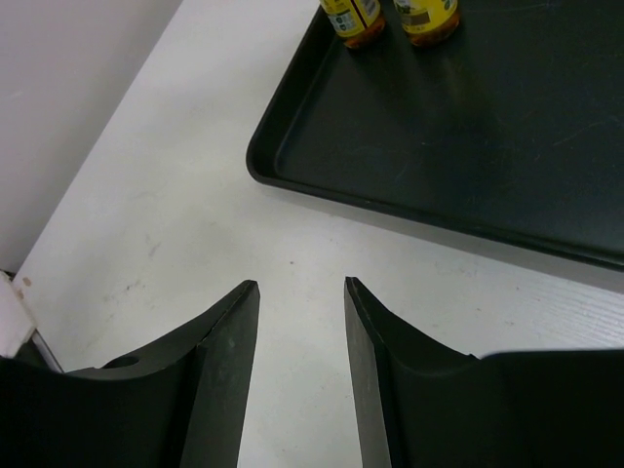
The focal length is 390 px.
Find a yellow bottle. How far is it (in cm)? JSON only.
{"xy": [358, 21], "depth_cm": 33.3}
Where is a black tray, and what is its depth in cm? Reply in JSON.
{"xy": [486, 134], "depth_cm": 26.0}
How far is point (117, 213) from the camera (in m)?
0.48
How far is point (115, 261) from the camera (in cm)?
44.1
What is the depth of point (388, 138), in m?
0.30
